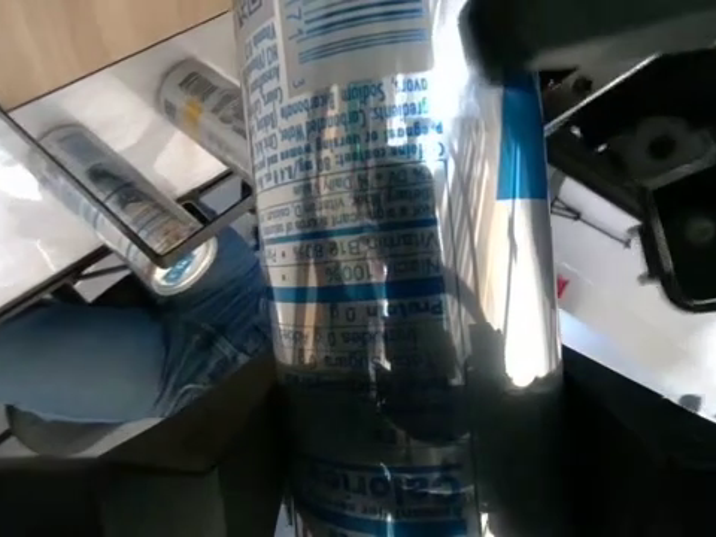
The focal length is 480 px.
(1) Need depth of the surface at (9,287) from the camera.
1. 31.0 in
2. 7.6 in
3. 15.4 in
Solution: 3
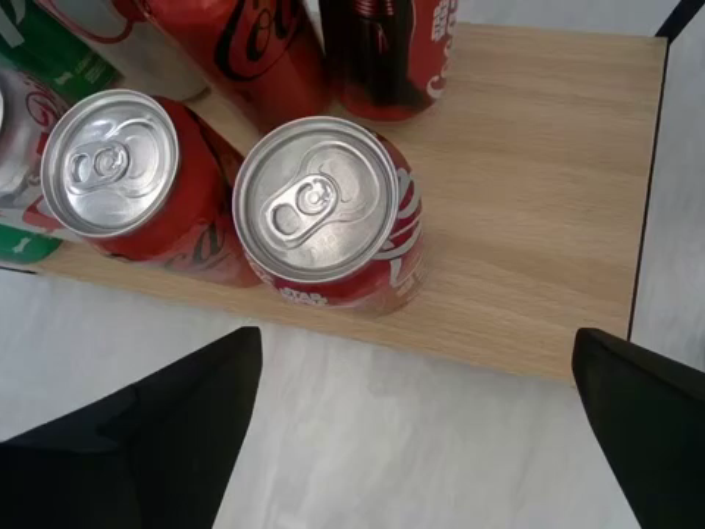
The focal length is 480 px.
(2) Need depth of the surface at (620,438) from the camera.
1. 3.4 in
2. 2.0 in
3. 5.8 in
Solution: 1
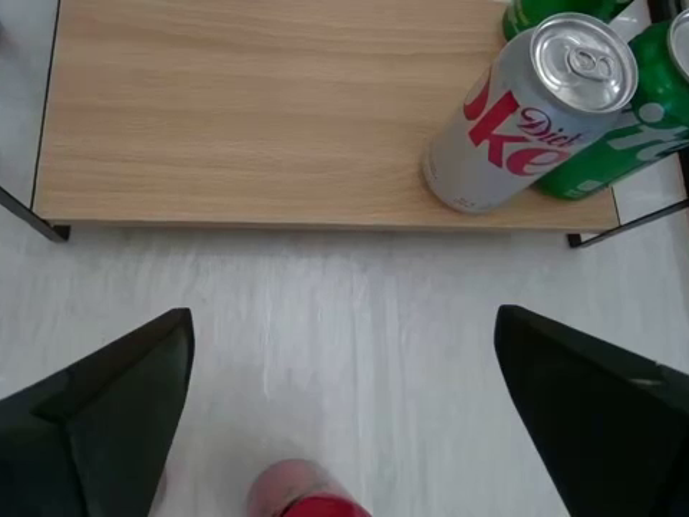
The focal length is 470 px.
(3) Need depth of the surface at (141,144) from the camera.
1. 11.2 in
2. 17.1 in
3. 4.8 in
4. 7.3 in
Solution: 1
